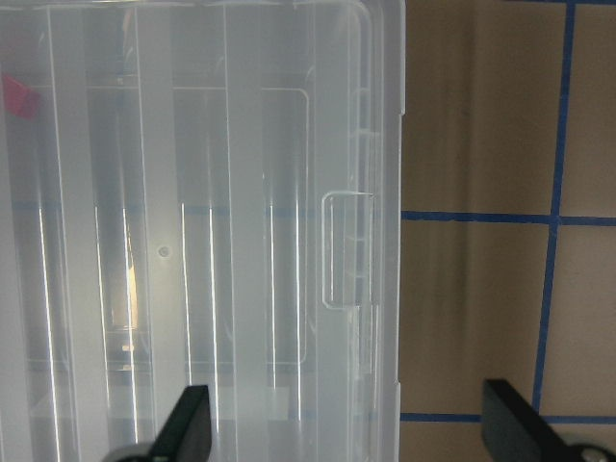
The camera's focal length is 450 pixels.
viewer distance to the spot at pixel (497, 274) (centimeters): 51
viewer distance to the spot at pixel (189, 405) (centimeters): 13
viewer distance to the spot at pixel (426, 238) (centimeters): 51
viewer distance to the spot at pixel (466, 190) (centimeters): 50
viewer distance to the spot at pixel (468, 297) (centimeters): 51
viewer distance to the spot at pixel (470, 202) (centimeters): 50
